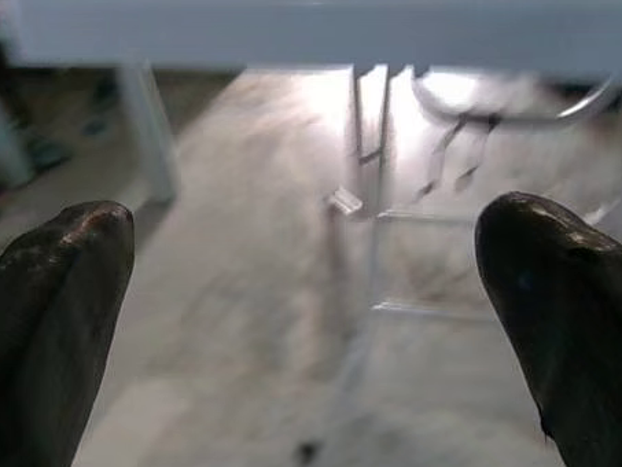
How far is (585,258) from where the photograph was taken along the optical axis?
0.076 metres

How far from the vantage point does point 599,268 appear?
7.4 cm

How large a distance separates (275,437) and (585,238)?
873 millimetres

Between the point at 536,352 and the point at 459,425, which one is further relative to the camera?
the point at 459,425

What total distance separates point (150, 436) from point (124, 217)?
890mm

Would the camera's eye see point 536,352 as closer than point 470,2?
Yes

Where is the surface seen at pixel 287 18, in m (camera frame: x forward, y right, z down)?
(0.294, -0.013, -0.116)

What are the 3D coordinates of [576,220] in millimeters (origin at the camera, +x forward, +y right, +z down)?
(89, 41, -2)

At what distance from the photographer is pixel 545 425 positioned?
3.37 inches

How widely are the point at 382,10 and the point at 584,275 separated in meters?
0.240

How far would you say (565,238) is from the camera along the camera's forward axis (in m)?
0.083

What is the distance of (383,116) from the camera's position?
2.534ft

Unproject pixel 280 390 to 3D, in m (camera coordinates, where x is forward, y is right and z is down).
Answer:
(0.938, -0.052, 0.259)

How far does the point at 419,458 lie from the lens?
0.870 m

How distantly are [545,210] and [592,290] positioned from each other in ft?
0.074

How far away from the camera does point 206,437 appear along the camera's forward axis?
2.926ft

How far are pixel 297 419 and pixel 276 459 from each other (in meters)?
0.068

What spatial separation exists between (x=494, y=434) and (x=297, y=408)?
305 millimetres

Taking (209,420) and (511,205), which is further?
(209,420)

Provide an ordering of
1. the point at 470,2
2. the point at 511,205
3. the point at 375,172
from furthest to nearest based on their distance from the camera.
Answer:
the point at 375,172 → the point at 470,2 → the point at 511,205

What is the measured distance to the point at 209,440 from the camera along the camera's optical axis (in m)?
0.888

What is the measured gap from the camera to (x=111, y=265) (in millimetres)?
89

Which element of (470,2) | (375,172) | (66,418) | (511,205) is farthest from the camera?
(375,172)
